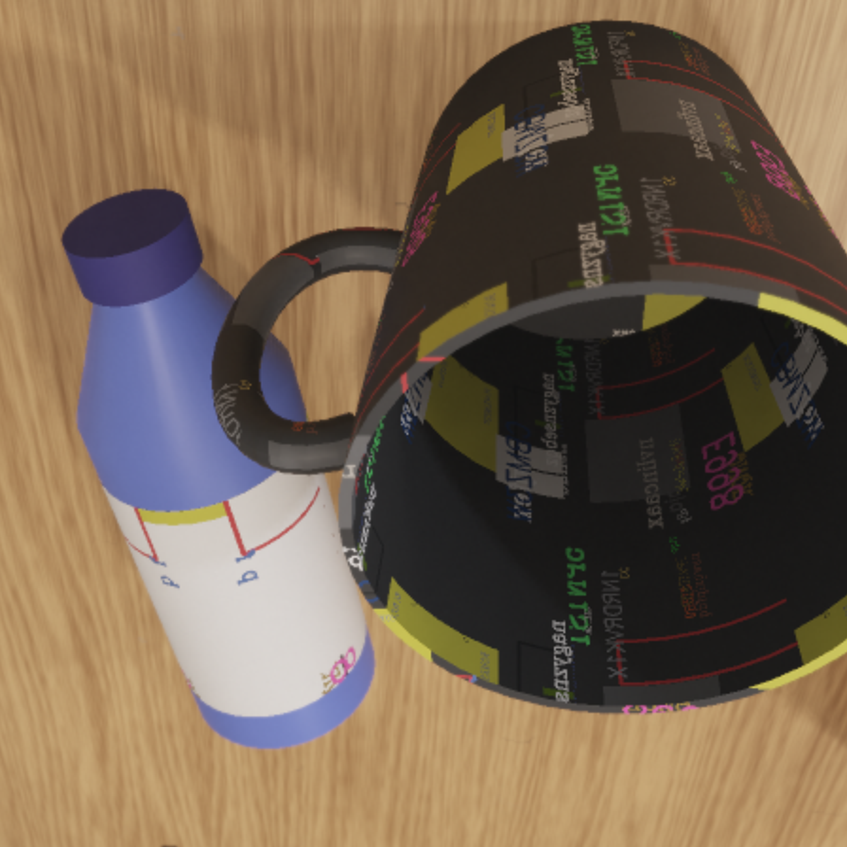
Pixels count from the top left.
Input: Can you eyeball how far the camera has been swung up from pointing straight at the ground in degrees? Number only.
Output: 39
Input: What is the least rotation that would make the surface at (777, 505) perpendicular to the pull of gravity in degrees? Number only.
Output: 86
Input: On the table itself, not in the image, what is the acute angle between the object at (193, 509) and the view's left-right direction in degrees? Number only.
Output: 81
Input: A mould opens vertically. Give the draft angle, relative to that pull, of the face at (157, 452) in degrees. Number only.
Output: 65
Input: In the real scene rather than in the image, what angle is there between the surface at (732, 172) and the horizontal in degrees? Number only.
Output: 85
